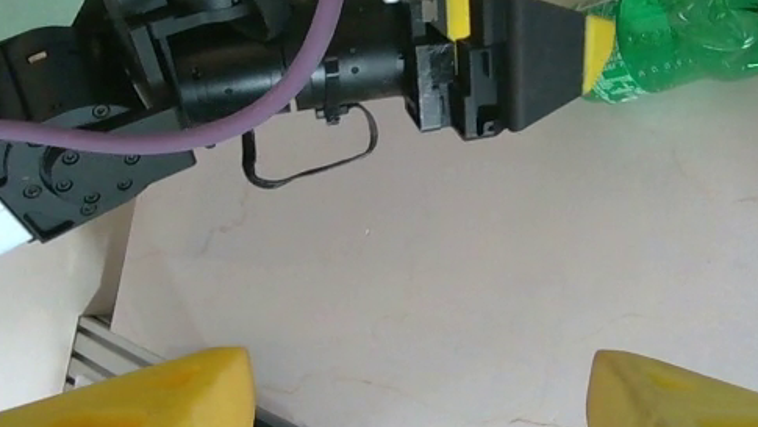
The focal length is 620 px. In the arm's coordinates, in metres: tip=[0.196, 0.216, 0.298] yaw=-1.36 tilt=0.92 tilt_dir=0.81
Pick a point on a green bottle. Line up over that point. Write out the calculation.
Green bottle: pixel (716, 22)
Going straight down, the gripper lands at: (747, 335)
Gap right in the picture ≈ 0.014 m (measured in the arm's xy plane; from this camera angle, the point appears left of the landing spot)
Gap up in the picture ≈ 0.145 m
Picture right, in the arm's axes = (cos(yaw), sin(yaw)) = (cos(-1.36), sin(-1.36)) = (0.209, -0.978)
Picture up, in the arm's axes = (-sin(yaw), cos(yaw)) = (0.978, 0.209)
Move = gap right · picture right + gap up · picture up = 0.014 · (0.209, -0.978) + 0.145 · (0.978, 0.209) = (0.145, 0.017) m
Goal = tip + move = (0.196, 0.216) + (0.145, 0.017) = (0.341, 0.233) m
Length of the move = √(0.145² + 0.017²) = 0.146 m
Lined up before moving (within 0.02 m)? 0.146 ≥ 0.02, so no
